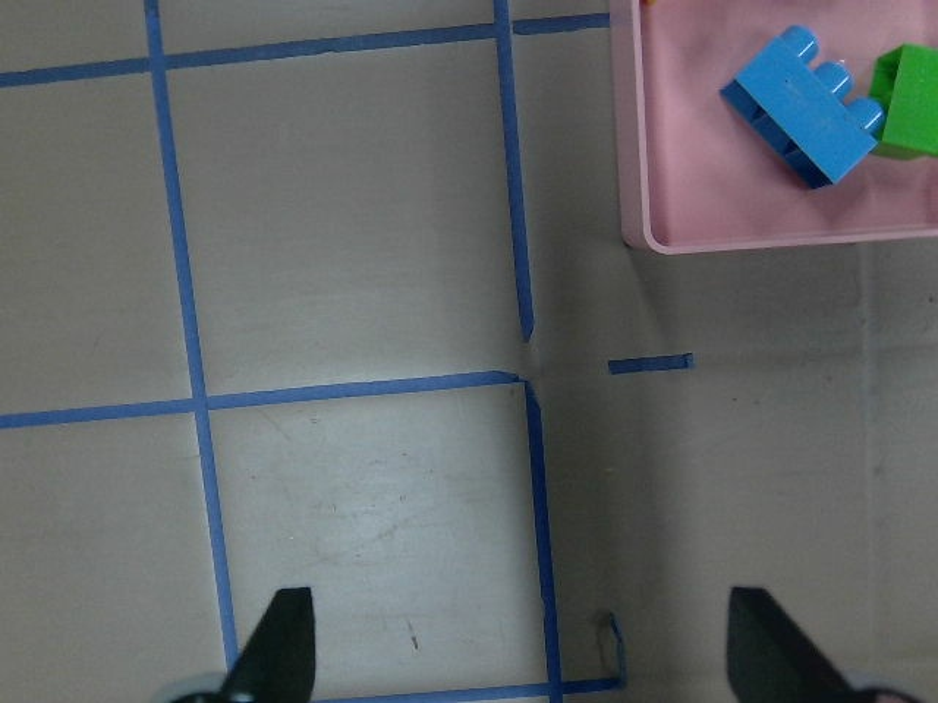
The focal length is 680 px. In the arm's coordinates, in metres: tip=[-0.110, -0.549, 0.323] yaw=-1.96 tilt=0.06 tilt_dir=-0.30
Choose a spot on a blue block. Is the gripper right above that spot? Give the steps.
Blue block: at (789, 101)
Spot straight below the gripper: (496, 409)
Error right in the picture ≈ 0.189 m
Error up in the picture ≈ 0.201 m
Picture right, in the arm's axes = (cos(yaw), sin(yaw)) = (cos(-1.96), sin(-1.96)) = (-0.379, -0.925)
Picture up, in the arm's axes = (-sin(yaw), cos(yaw)) = (0.925, -0.379)
Move = error right · picture right + error up · picture up = 0.189 · (-0.379, -0.925) + 0.201 · (0.925, -0.379) = (0.114, -0.251) m
Goal = tip + move = (-0.110, -0.549) + (0.114, -0.251) = (0.004, -0.800) m
Distance to move = √(0.114² + (-0.251)²) = 0.276 m
Lined up (within 0.02 m)? 0.276 ≥ 0.02, so no
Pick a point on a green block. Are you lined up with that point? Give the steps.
Green block: at (903, 87)
Spot straight below the gripper: (496, 409)
Error right in the picture ≈ 0.262 m
Error up in the picture ≈ 0.208 m
Picture right, in the arm's axes = (cos(yaw), sin(yaw)) = (cos(-1.96), sin(-1.96)) = (-0.379, -0.925)
Picture up, in the arm's axes = (-sin(yaw), cos(yaw)) = (0.925, -0.379)
Move = error right · picture right + error up · picture up = 0.262 · (-0.379, -0.925) + 0.208 · (0.925, -0.379) = (0.093, -0.321) m
Goal = tip + move = (-0.110, -0.549) + (0.093, -0.321) = (-0.017, -0.870) m
Distance to move = √(0.093² + (-0.321)²) = 0.334 m
Lined up (within 0.02 m)? 0.334 ≥ 0.02, so no
